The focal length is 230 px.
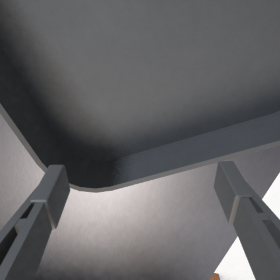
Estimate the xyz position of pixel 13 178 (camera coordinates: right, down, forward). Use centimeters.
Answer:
(-15.5, 4.7, 28.6)

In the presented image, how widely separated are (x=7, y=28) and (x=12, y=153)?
133 millimetres

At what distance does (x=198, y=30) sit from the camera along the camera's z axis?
19.7 centimetres

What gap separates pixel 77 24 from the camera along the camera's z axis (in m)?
0.20

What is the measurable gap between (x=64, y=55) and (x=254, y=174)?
0.25 m

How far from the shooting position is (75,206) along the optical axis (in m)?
0.31

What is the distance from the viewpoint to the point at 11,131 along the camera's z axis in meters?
0.25

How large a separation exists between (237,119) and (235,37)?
80 mm

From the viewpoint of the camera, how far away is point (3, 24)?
7.76 inches

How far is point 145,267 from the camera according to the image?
0.38 m

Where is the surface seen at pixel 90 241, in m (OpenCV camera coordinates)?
(-0.074, 0.150, 0.346)

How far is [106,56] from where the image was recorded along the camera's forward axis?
0.686 ft

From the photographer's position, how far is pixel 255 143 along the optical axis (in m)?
0.21

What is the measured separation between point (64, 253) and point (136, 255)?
11.2cm

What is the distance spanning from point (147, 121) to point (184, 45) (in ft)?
0.26

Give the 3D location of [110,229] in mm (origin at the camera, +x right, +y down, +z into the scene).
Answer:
(-42, 128, 333)

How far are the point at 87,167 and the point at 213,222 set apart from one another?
7.67 inches

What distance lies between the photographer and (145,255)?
1.190 feet
